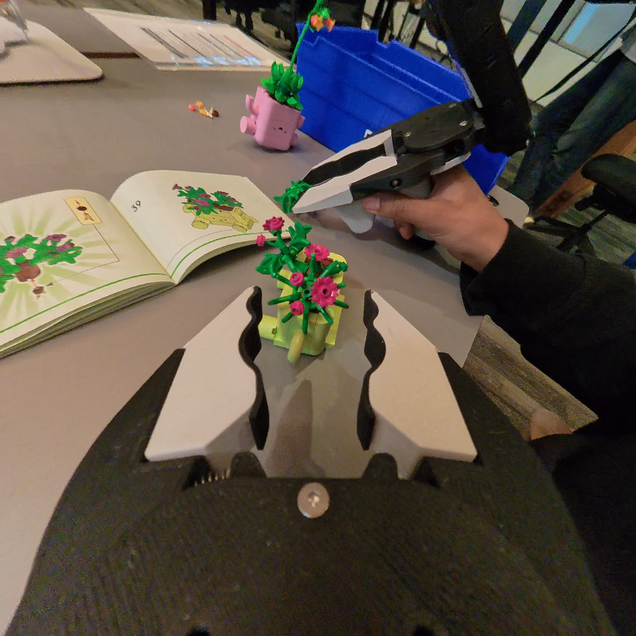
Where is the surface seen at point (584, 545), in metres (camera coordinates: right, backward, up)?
(0.155, -0.156, -0.133)

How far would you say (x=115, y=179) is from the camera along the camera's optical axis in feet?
0.790

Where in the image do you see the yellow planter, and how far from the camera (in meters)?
(318, 337), 0.170 meters

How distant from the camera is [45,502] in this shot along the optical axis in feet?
0.390

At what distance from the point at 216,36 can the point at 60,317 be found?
0.664m

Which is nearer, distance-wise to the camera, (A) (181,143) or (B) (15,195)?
(B) (15,195)

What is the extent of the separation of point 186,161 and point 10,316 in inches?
8.46

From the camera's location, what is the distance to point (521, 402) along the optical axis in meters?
1.081

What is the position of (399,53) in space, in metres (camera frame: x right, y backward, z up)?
(0.130, -0.425, 0.421)

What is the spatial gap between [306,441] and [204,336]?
0.326ft

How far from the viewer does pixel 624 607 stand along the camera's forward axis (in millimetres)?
128

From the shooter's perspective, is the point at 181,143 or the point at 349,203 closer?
the point at 349,203

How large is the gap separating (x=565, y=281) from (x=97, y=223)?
1.205 ft

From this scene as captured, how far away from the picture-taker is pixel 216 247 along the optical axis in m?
0.199

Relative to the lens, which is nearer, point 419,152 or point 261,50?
point 419,152

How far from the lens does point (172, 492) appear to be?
54mm

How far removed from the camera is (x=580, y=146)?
1297mm

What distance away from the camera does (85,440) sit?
0.442ft
